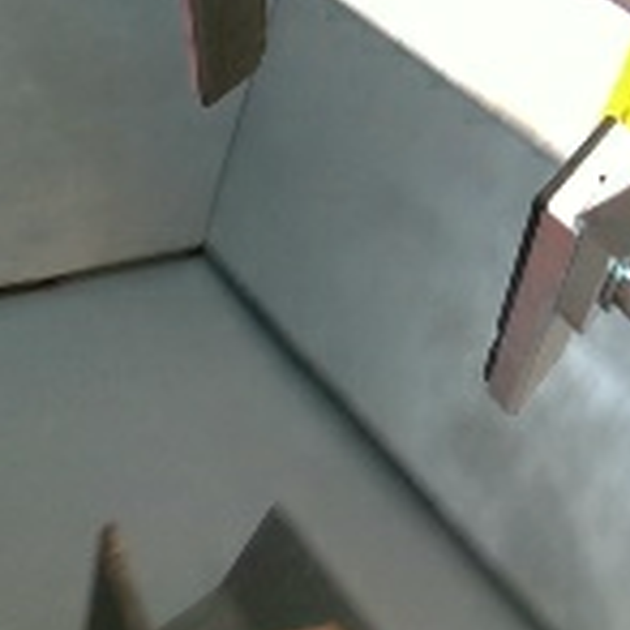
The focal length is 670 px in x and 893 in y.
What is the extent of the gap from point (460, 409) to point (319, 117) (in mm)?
214

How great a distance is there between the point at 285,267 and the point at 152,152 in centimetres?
11.6

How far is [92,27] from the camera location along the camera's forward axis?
1.525 feet

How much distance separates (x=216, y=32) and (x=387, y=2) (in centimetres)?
50.7

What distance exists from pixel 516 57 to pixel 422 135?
0.119m

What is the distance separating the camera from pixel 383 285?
18.46 inches

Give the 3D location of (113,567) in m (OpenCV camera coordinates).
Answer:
(-0.069, 0.065, 0.228)

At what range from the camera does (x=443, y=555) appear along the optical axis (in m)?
0.395

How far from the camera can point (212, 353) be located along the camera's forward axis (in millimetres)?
448

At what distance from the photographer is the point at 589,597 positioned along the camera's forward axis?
370 mm

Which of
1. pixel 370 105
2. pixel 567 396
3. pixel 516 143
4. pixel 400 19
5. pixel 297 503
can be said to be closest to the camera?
pixel 297 503

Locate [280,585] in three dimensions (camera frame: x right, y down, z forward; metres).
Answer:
(-0.016, 0.094, 0.308)

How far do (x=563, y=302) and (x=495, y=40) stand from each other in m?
0.506

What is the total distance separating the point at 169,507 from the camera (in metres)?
0.348

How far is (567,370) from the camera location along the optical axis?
0.416 metres

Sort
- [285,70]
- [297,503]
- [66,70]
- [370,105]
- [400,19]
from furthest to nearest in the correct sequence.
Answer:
[400,19], [285,70], [370,105], [66,70], [297,503]

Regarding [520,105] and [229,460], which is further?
[520,105]

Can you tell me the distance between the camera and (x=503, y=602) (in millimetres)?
386

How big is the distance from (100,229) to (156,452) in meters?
0.145

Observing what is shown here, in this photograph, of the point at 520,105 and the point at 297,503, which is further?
the point at 520,105

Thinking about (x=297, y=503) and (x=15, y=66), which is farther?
(x=15, y=66)

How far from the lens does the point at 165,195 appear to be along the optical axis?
1.631ft

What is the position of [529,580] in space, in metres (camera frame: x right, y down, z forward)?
(0.123, 0.114, 0.381)
